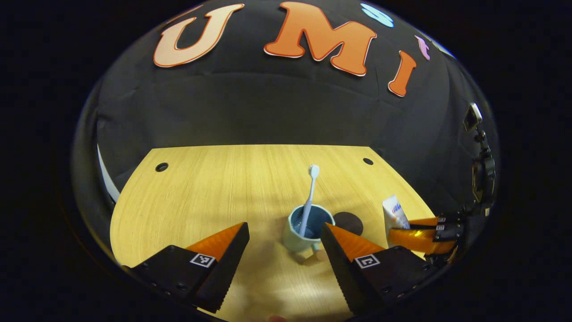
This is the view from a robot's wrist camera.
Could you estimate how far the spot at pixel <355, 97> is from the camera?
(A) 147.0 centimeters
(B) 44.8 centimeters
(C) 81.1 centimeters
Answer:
B
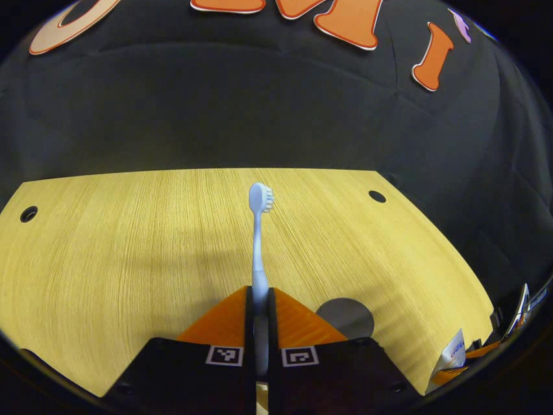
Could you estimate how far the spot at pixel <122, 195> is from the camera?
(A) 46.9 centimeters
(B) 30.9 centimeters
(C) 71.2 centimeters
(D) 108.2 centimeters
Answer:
B
